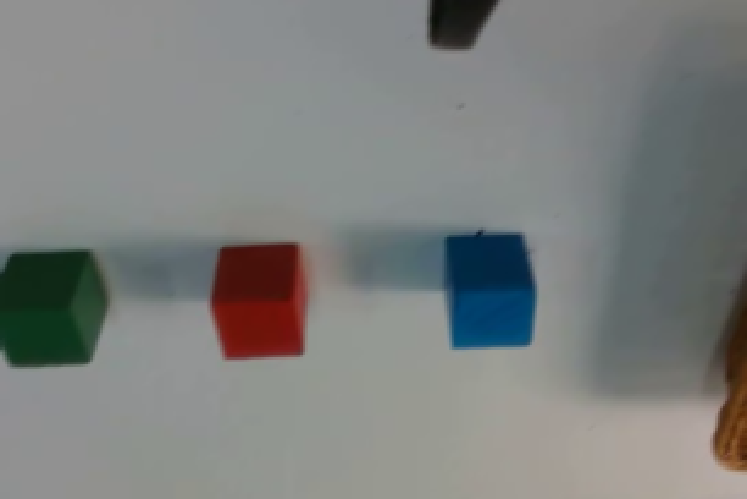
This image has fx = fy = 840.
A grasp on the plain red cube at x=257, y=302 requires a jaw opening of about 59mm.
